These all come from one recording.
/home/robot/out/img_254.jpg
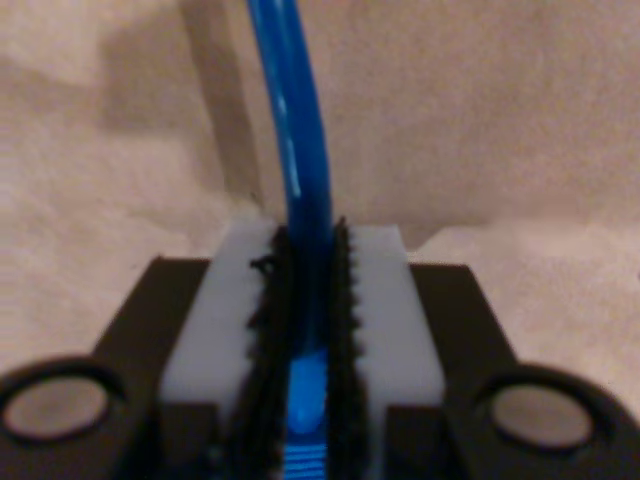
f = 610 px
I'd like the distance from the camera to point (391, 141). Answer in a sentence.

It's 10.3 centimetres away.

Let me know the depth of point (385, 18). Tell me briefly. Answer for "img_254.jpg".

9.4 centimetres or so.

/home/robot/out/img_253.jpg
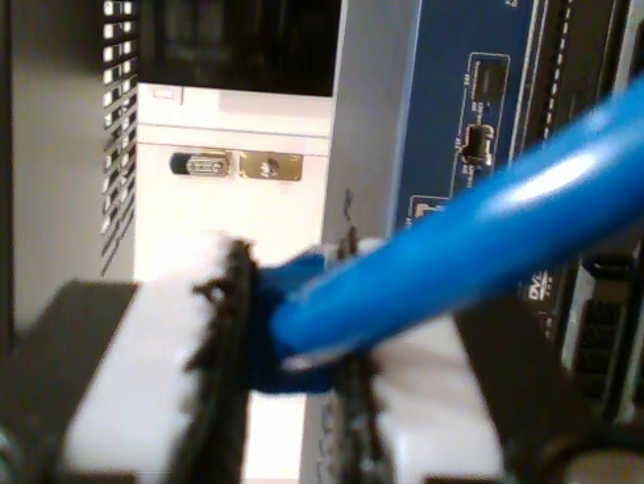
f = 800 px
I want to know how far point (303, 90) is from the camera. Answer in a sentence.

It's about 267.0 centimetres away.

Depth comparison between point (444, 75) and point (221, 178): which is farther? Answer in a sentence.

That's point (221, 178).

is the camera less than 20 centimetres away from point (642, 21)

no

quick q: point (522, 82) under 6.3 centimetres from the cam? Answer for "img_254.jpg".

no

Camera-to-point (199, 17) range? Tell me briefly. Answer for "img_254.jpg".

9.6 centimetres or so.

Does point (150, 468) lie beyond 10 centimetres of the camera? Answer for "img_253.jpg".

no

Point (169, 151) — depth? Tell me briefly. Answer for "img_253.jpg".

Looks like 277.0 centimetres.

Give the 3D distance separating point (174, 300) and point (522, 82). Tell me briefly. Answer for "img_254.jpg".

Somewhere around 6.3 centimetres.

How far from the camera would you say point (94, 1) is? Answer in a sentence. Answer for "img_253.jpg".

Its depth is about 47.1 centimetres.

